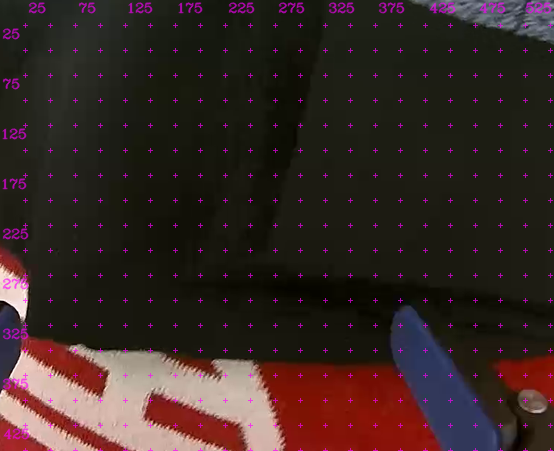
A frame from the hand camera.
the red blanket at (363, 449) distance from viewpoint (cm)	16.5
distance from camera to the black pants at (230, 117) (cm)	15.2
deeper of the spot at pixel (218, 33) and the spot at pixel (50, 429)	spot at pixel (50, 429)
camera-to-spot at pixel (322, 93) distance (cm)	15.0
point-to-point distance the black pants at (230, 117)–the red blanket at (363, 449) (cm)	13.7
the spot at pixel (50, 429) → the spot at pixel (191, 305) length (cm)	10.0
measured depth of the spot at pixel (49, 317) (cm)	15.5
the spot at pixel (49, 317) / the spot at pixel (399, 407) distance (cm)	13.8
